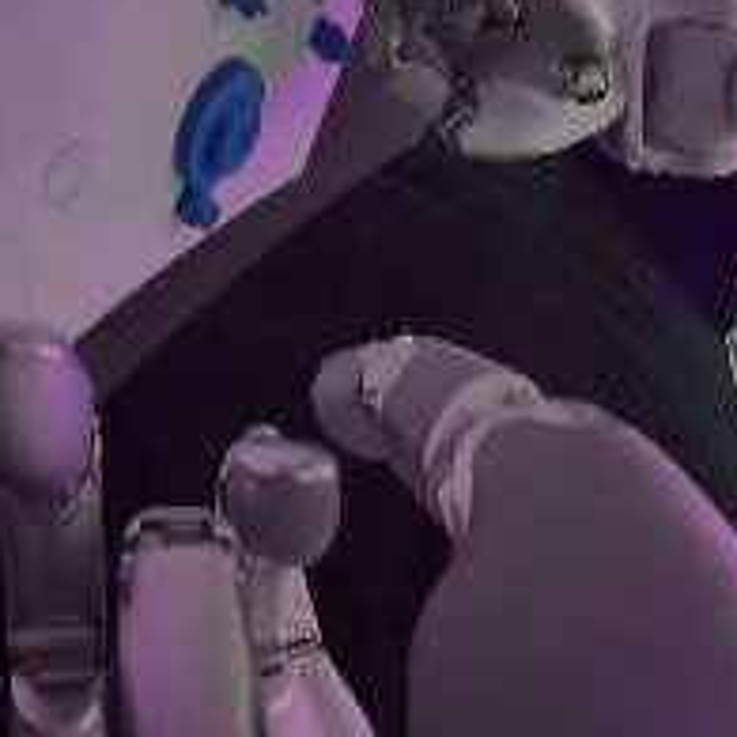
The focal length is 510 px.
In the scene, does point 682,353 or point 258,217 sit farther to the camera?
point 682,353

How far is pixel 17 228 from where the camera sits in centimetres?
17.1

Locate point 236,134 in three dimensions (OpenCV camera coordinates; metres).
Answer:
(-0.069, -0.100, 0.260)

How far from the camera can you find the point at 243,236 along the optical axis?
409 millimetres

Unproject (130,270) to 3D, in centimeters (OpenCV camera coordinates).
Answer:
(-13.1, -4.8, 26.9)

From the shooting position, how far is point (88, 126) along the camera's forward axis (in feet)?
0.600

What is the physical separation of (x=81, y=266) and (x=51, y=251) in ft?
0.083

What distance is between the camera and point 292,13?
0.272m

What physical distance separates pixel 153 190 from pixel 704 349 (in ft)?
7.962

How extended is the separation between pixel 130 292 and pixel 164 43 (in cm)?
12.7

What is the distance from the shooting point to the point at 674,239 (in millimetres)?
2421

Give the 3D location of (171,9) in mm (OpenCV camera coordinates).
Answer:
(-79, -121, 189)

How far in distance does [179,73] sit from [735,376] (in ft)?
8.663

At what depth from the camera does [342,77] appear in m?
0.400

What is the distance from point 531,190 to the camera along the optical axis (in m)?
1.868

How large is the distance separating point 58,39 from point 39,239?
0.226 feet

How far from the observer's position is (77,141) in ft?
0.597

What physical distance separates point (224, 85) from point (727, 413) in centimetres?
223.6

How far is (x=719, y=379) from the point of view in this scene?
1.974m
